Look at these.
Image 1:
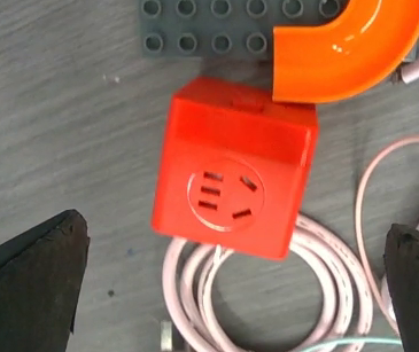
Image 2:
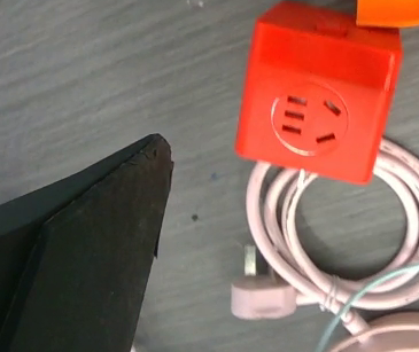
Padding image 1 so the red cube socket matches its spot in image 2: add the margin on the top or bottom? bottom
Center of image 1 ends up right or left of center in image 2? right
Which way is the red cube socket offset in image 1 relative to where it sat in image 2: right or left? left
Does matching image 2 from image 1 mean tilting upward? no
